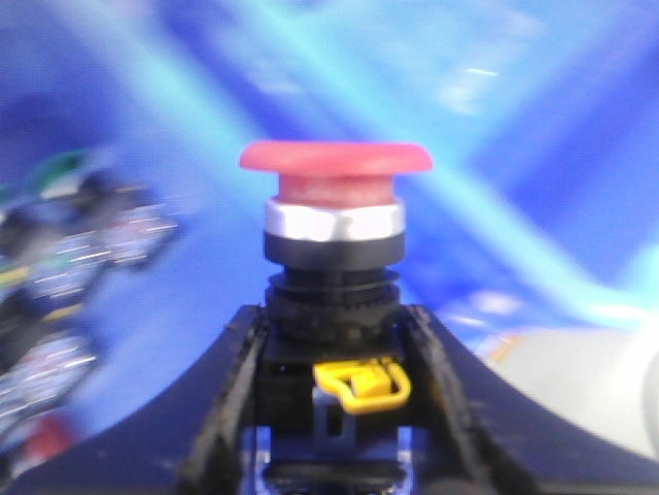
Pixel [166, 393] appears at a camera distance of 81 millimetres.
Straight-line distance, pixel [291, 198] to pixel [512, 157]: 391 millimetres.
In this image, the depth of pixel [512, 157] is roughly 451 millimetres.
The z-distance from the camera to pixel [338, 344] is 101 millimetres.
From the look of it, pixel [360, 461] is 98 millimetres from the camera.
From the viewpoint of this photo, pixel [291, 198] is 102 millimetres away.
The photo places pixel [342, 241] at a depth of 98 millimetres.
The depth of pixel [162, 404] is 76 millimetres.
